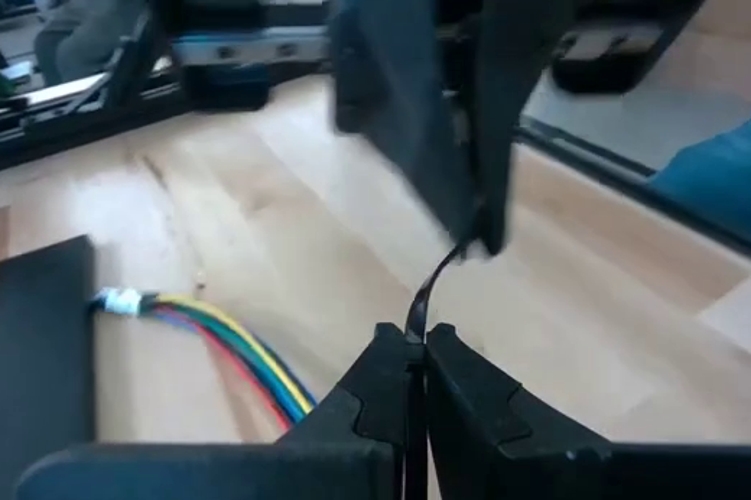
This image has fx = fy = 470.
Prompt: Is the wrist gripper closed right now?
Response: Yes, its two black fingers are together at the tips.

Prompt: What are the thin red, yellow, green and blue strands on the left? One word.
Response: Wires

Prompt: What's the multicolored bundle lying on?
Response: A light wooden surface

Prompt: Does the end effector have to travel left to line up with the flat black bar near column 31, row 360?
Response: Yep

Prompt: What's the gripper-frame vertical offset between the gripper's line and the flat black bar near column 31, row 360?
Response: Down by 54 millimeters

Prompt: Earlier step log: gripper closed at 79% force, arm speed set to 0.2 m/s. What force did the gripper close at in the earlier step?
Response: The gripper closed at 79% force.

